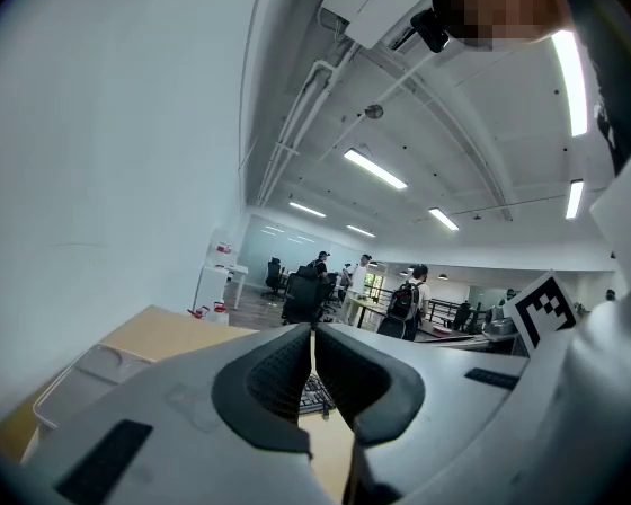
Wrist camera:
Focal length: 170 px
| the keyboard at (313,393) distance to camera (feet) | 1.5 |
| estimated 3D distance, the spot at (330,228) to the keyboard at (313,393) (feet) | 15.2 |
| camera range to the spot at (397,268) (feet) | 16.5 |
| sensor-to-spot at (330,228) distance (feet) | 16.1 |
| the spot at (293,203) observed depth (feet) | 14.9 |
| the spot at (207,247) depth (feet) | 5.5 |
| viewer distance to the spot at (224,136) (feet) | 3.1 |
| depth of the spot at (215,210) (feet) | 5.0 |
